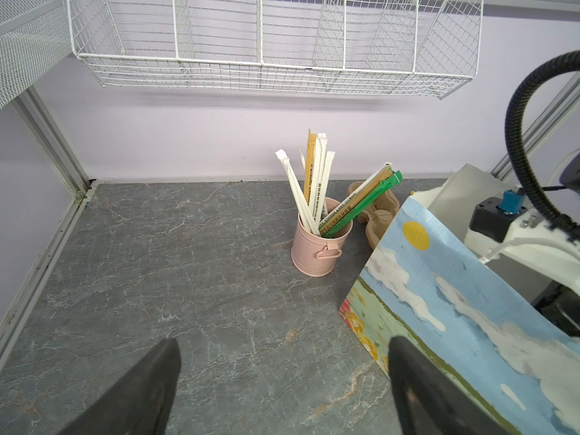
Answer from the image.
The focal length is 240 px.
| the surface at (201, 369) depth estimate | 363 millimeters |
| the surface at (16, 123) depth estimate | 429 millimeters |
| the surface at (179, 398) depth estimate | 339 millimeters |
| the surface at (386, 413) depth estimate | 361 millimeters |
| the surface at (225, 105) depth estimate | 527 millimeters |
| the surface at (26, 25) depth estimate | 272 millimeters |
